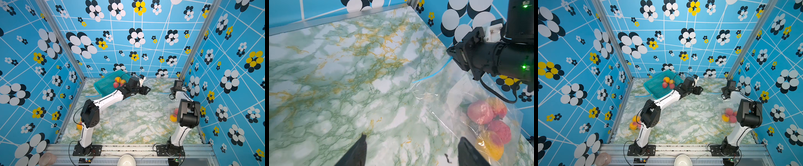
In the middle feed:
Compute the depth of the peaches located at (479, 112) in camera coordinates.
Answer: around 36.6 centimetres
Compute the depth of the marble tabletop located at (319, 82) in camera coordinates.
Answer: around 28.8 centimetres
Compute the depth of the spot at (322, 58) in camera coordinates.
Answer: around 31.1 centimetres
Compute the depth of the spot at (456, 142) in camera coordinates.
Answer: around 34.3 centimetres
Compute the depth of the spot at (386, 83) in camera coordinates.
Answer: around 34.3 centimetres
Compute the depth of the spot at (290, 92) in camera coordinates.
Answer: around 26.4 centimetres
